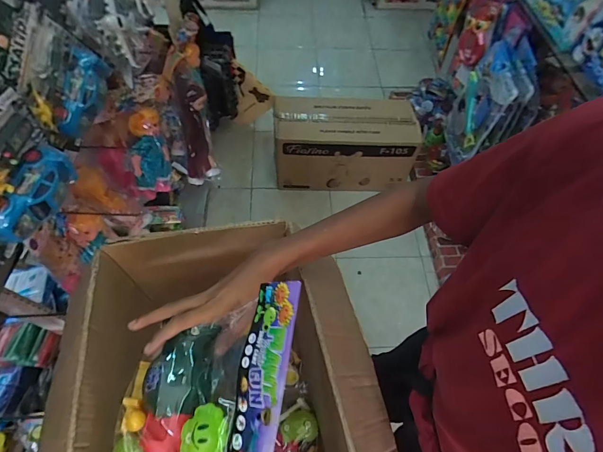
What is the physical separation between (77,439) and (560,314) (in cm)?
49.9

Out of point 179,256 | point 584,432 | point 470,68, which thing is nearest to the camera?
point 584,432

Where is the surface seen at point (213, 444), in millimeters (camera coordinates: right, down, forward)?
(-84, 208, 332)

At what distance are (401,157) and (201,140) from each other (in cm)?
88.3

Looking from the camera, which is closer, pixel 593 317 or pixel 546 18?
pixel 593 317

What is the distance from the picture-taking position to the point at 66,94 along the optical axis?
0.606 metres

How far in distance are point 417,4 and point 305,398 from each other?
2.605 m

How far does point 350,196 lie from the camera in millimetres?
1866

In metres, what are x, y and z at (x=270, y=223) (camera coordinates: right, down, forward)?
(-0.050, -0.003, 0.552)

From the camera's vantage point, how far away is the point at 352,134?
1.532 m

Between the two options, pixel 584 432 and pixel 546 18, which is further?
pixel 546 18

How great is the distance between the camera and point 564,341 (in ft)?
0.719

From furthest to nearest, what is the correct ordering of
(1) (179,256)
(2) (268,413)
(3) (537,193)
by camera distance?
(1) (179,256) > (2) (268,413) > (3) (537,193)

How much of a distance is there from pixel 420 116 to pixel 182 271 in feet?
5.157

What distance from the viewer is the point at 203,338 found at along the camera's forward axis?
393mm

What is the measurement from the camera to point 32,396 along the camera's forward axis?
1101 millimetres

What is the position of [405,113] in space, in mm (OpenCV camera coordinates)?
(468, -506, 1577)

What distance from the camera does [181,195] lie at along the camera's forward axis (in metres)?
1.642

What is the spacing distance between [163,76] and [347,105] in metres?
0.826

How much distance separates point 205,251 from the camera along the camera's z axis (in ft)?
1.910

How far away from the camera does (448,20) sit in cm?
139.6

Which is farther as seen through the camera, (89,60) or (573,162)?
(89,60)

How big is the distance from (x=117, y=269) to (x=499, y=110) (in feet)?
3.723
